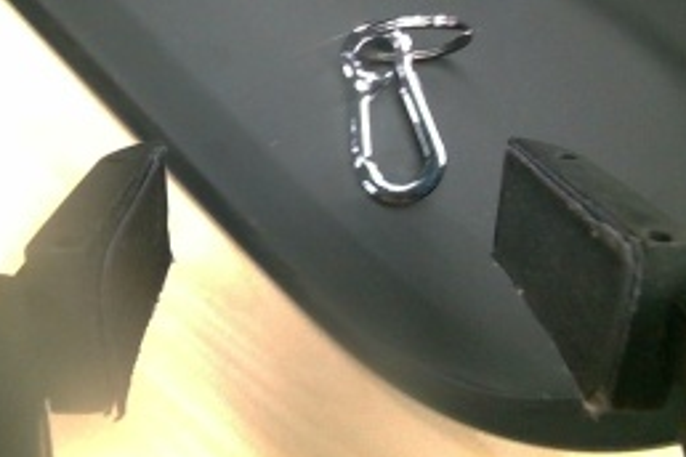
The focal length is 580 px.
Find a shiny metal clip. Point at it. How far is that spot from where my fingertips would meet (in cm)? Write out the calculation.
Where the fingertips would meet: pixel (329, 179), depth ≈ 11.2 cm
Shiny metal clip: pixel (381, 43), depth ≈ 16.2 cm
Ahead = object depth - fingertip depth = 16.2 - 11.2 = 5.0 cm
Right of the fingertips ≈ 1.9 cm
Down from the fingertips ≈ -3.5 cm
Straight-line distance = √(ahead² + right² + down²) = √(5.0² + 1.9² + (-3.5)²) = 6.4 cm
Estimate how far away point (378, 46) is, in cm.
16.2
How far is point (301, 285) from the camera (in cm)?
15.7
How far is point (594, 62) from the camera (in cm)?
15.7
